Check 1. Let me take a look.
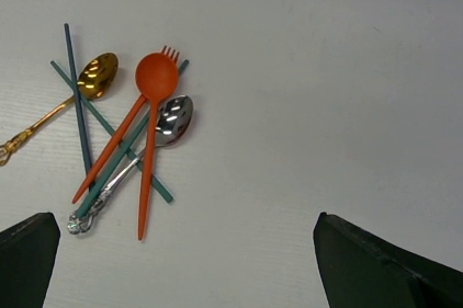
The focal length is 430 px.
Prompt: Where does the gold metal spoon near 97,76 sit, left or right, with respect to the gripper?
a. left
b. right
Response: a. left

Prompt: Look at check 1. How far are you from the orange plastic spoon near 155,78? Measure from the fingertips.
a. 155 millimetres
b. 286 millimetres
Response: b. 286 millimetres

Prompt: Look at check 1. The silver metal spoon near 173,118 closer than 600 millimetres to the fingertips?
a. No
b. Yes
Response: b. Yes

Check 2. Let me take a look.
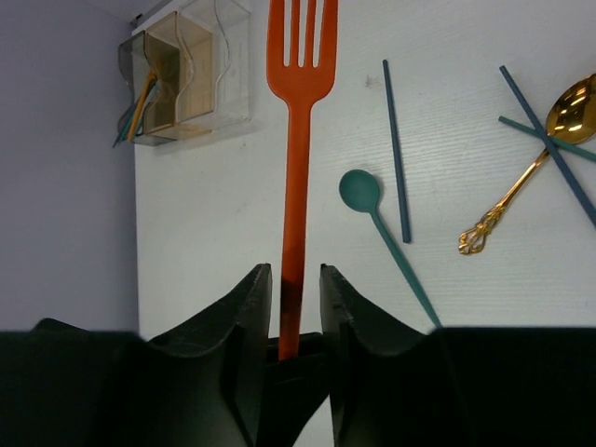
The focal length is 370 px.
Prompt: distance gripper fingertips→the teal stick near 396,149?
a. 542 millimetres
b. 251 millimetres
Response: b. 251 millimetres

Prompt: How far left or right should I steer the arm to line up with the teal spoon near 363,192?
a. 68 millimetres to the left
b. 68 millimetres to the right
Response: b. 68 millimetres to the right

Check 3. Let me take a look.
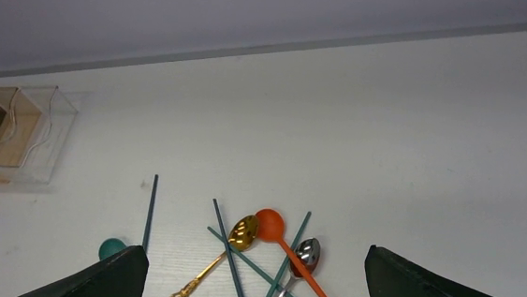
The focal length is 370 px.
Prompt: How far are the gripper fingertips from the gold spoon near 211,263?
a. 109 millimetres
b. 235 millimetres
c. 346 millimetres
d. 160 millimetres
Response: c. 346 millimetres

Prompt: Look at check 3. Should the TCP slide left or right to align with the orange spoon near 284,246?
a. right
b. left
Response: a. right

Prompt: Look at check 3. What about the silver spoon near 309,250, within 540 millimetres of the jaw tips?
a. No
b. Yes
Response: b. Yes

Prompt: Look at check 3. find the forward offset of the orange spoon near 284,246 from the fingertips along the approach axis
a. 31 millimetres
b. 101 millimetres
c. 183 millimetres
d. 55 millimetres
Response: c. 183 millimetres

